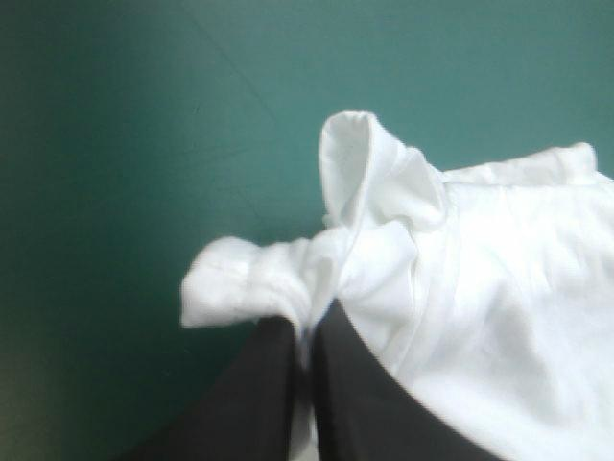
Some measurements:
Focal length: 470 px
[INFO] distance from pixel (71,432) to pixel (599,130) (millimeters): 363
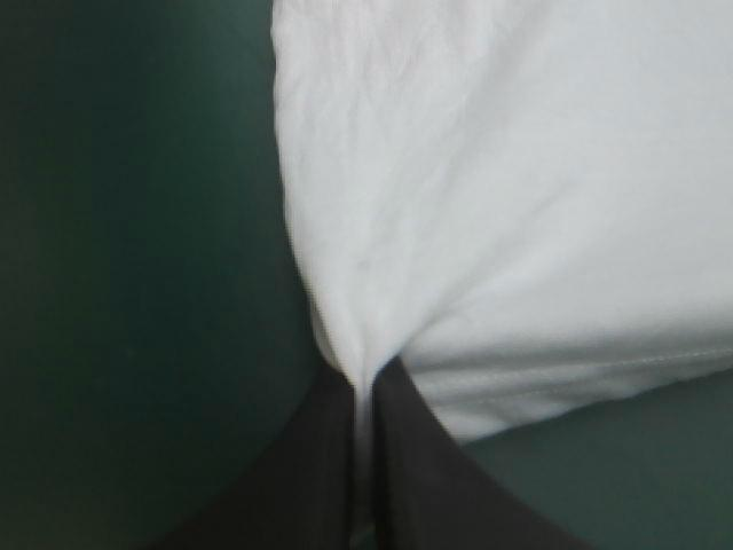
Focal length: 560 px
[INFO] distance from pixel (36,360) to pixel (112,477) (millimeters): 48
